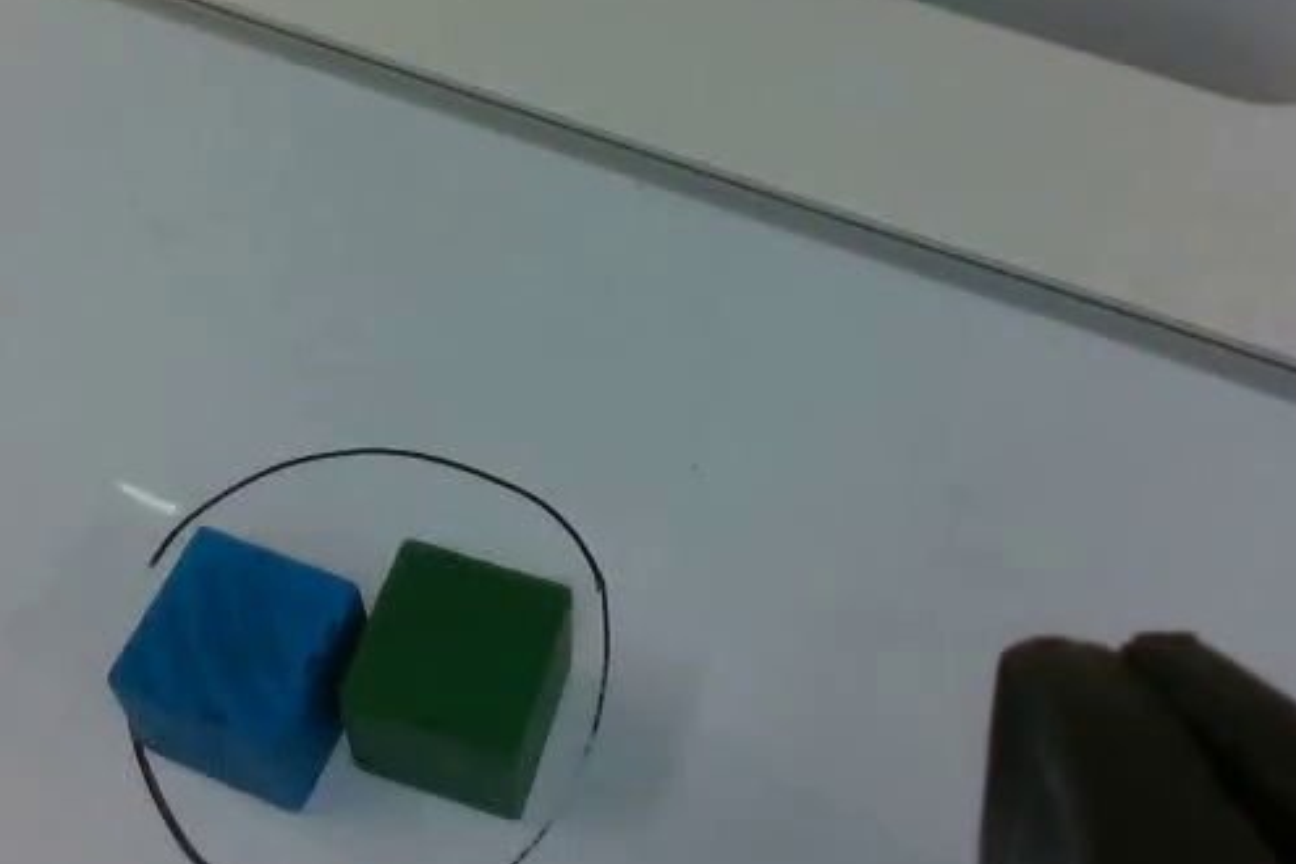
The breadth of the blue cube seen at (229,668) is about 5.5 centimeters.
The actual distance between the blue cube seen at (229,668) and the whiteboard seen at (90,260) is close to 20.3 centimeters.
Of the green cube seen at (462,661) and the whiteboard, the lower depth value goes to the green cube.
